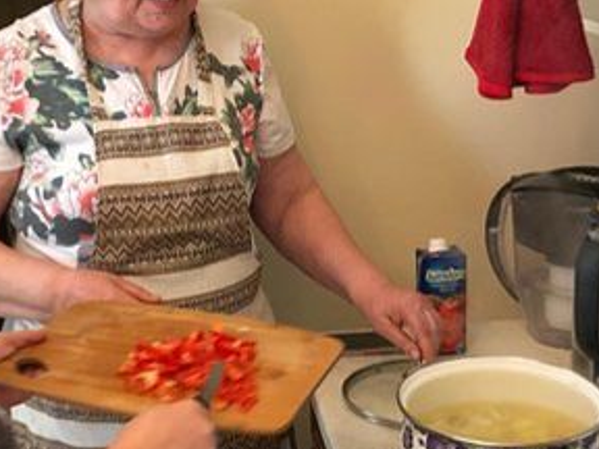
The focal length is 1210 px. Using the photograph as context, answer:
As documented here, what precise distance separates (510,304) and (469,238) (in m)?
0.14

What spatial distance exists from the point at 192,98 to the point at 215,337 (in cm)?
34

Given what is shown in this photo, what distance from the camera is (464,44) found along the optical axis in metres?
1.84

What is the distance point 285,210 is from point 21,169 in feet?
1.22

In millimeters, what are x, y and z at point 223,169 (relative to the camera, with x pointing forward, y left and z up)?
(1524, 96, 70)

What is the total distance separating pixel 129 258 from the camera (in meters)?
1.49

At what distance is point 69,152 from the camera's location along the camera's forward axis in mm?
1469

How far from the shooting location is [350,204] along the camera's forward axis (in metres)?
1.87

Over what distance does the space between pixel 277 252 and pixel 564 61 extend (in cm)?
54

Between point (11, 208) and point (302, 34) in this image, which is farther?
point (302, 34)

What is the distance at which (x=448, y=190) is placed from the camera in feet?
6.21

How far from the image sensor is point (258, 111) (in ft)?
5.22

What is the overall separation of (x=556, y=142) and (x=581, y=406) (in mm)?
732

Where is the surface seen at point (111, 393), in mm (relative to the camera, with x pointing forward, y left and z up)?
(1211, 190, -171)

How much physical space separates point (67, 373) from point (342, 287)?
483 millimetres

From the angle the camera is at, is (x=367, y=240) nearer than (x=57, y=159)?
No

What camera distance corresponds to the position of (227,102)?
1550 mm

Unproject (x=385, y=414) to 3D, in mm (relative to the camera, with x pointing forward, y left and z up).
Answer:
(1510, -107, -237)

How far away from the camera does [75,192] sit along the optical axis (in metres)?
1.46

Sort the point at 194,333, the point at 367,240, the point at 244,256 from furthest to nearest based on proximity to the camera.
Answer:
1. the point at 367,240
2. the point at 244,256
3. the point at 194,333

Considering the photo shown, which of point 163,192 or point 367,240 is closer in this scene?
point 163,192

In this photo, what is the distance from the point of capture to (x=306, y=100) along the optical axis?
5.98ft

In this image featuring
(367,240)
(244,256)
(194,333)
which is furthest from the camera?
(367,240)
